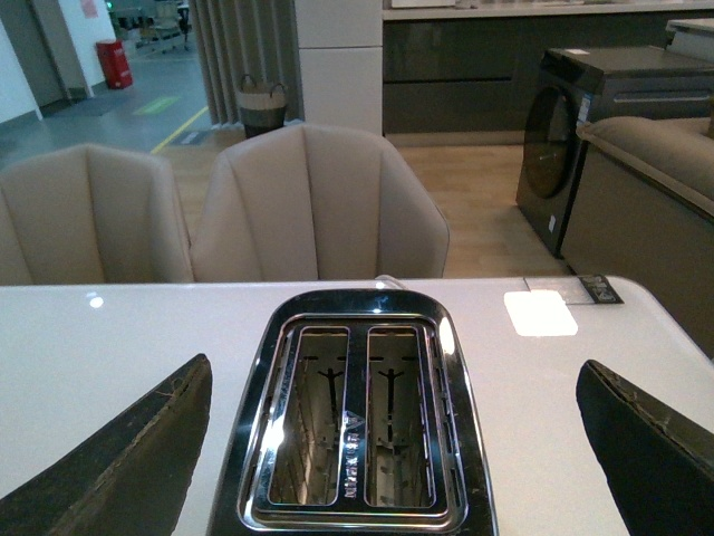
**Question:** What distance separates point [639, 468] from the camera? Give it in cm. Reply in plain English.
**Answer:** From the lens, point [639, 468] is about 8.1 cm away.

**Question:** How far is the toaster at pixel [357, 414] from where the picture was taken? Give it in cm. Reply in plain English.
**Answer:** The toaster at pixel [357, 414] sits 27.8 cm from the camera.

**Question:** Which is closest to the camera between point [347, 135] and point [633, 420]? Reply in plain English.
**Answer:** From the camera's viewpoint, the closer of point [347, 135] and point [633, 420] is point [633, 420].

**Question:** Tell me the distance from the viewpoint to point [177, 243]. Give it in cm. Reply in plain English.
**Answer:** The camera is separated from point [177, 243] by 77.9 cm.

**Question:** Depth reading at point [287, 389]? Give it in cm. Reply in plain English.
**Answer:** The distance from the camera to point [287, 389] is 30.2 cm.

